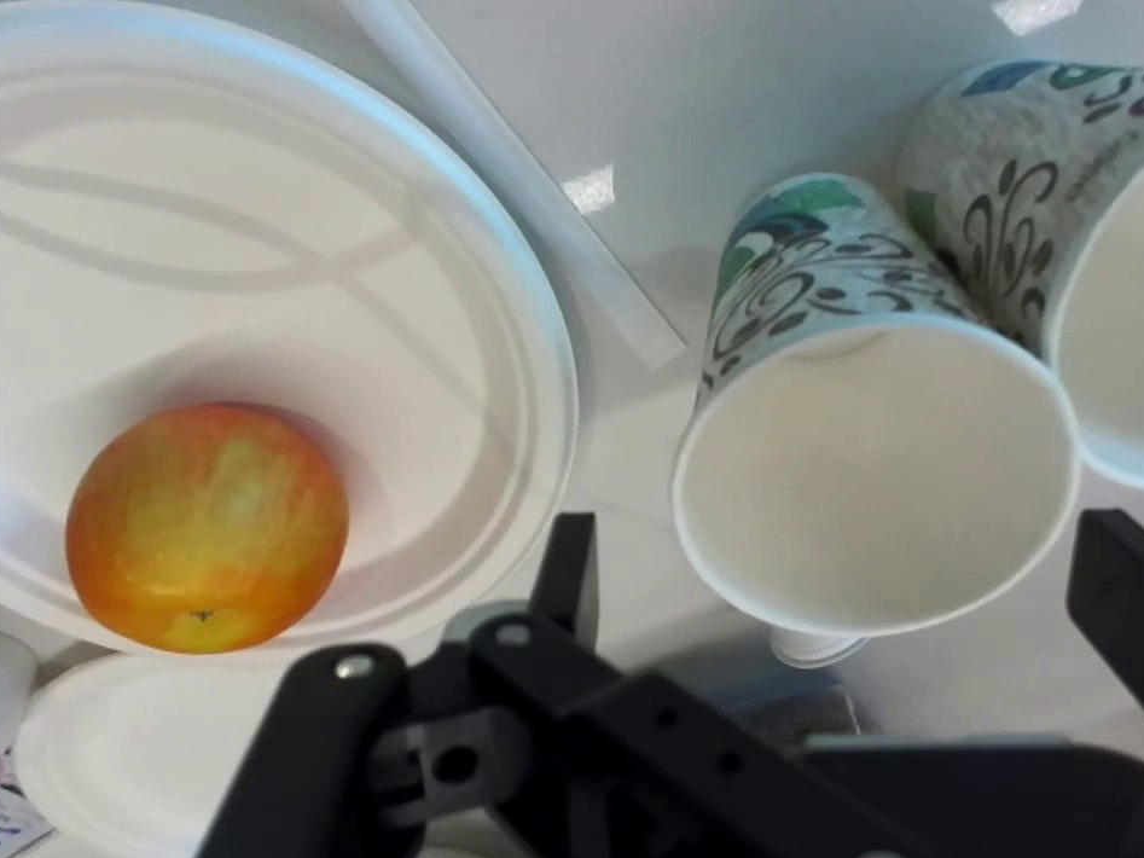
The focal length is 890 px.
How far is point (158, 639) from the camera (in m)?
0.27
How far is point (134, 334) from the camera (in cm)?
27.0
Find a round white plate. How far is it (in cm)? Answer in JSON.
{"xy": [401, 267], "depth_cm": 26.7}
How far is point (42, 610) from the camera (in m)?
0.31
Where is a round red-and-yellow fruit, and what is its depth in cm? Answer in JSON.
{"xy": [205, 527], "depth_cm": 24.9}
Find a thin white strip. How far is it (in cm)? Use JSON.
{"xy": [512, 169], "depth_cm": 25.6}
